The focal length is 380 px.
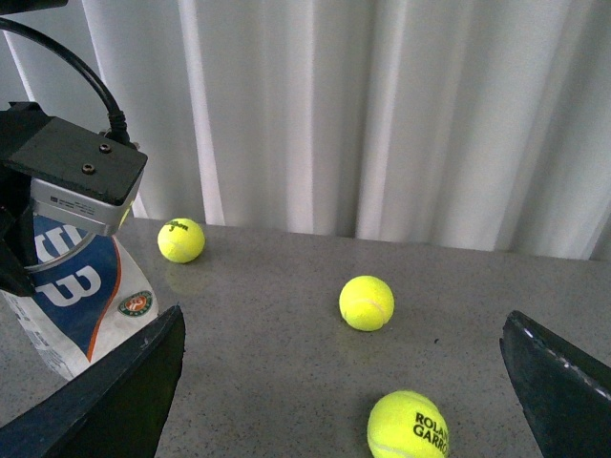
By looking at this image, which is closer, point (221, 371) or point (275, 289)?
point (221, 371)

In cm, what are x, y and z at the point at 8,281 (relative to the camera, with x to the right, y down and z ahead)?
(-17.1, 2.7, 21.7)

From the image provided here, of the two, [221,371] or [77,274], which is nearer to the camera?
[77,274]

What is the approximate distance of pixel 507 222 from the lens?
2.122 feet

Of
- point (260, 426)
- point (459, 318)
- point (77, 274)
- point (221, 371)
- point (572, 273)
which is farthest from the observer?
point (572, 273)

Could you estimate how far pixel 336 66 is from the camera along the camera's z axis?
0.535m

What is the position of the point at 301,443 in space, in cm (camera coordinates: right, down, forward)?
(-0.4, 19.6, 35.3)

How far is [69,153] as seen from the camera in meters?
0.181

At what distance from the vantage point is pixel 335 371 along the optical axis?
1.392ft

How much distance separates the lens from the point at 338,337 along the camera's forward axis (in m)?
0.469

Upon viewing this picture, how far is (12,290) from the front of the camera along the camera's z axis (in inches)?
8.94

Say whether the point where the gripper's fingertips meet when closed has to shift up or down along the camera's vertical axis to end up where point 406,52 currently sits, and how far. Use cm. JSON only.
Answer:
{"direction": "up", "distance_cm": 26.2}

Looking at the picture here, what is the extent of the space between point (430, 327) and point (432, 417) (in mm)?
184

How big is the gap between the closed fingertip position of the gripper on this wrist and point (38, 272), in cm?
22.1

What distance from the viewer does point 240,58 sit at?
55.7 cm

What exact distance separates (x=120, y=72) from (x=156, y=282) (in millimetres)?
321

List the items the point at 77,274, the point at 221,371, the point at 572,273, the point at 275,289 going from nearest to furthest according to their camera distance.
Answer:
the point at 77,274, the point at 221,371, the point at 275,289, the point at 572,273

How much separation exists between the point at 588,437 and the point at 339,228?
63.0cm

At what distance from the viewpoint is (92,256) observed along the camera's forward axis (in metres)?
0.260

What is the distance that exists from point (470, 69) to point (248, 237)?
0.432 metres

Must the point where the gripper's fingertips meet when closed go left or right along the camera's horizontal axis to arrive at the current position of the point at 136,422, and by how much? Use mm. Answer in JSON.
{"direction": "left", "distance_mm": 43}

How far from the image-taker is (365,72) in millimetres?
555

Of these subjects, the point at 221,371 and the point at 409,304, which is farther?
the point at 409,304

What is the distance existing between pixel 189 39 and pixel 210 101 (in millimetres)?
87

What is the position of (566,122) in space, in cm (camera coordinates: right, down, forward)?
(39.3, -16.8, 56.7)

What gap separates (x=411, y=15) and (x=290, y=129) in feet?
0.754

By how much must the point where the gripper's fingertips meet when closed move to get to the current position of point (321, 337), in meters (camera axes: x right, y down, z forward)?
(0.011, 0.105, 0.368)
